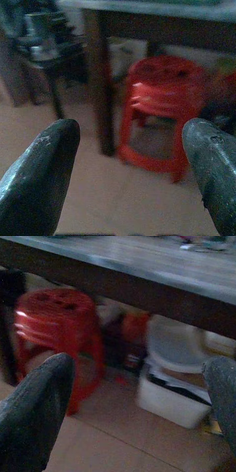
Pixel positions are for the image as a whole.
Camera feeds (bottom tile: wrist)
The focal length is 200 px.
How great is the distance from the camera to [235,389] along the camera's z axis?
0.07 meters

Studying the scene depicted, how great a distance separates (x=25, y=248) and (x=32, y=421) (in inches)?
19.59

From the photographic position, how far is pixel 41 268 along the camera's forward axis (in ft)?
1.53

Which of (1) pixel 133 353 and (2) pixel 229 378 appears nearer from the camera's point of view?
(2) pixel 229 378

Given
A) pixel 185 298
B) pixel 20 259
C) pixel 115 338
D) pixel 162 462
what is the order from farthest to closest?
pixel 115 338, pixel 162 462, pixel 20 259, pixel 185 298

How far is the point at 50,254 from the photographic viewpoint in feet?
1.40

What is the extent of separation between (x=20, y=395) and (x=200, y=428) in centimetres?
95.1

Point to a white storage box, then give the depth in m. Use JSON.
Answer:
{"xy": [172, 393], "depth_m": 0.757}

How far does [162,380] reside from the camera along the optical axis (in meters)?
0.76

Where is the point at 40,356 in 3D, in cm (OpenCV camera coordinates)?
(-40.2, 1.1, 103.4)

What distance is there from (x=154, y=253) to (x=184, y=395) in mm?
513

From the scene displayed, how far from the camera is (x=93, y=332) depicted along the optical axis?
2.472 ft

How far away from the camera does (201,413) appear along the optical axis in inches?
30.19

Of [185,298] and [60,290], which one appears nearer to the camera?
[185,298]

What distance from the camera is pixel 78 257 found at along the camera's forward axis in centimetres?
38.7

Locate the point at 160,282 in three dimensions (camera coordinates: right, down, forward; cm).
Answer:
(7.7, -12.8, 35.0)

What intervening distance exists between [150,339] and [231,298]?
1.797 ft

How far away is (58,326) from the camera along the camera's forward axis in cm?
62.0
